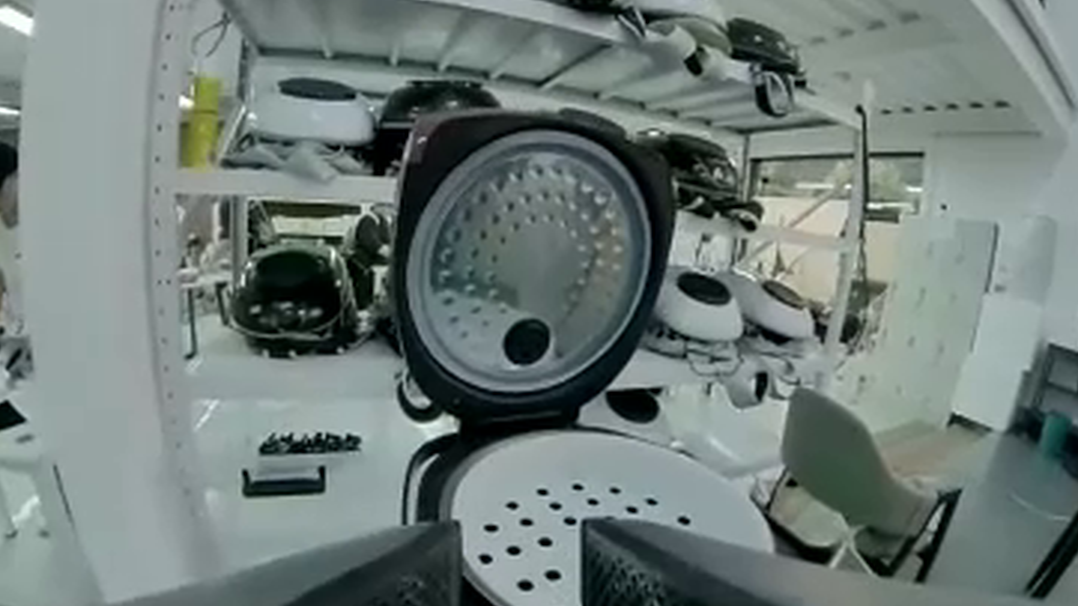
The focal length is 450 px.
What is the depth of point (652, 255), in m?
0.434
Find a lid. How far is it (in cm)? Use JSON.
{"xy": [533, 222], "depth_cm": 38.0}
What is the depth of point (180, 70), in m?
0.705
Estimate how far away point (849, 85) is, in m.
3.221
